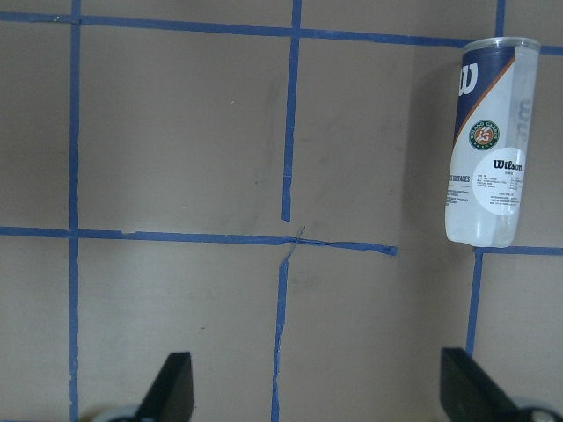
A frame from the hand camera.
> The can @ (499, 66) right of the gripper?
(A) No
(B) Yes
(B) Yes
> What's the approach-axis offset to the can from the fingertips?
(A) 269 mm
(B) 448 mm
(A) 269 mm
> Along the gripper frame's vertical axis, how far is the can from where the gripper points?
(A) up 177 mm
(B) down 177 mm
(A) up 177 mm
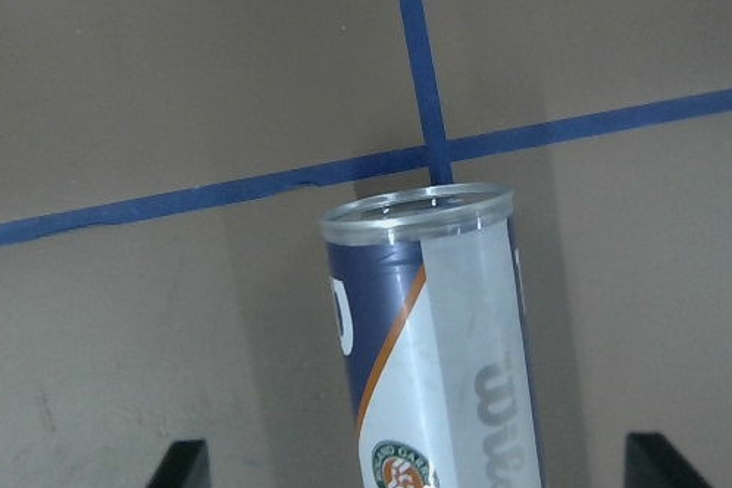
> What's the approach-axis offset to the can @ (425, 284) from the fingertips?
(A) 365 mm
(B) 130 mm
(C) 78 mm
(D) 218 mm
(C) 78 mm
> Along the gripper frame's vertical axis, how far is the can from where the gripper points?
(A) down 23 mm
(B) up 23 mm
(B) up 23 mm
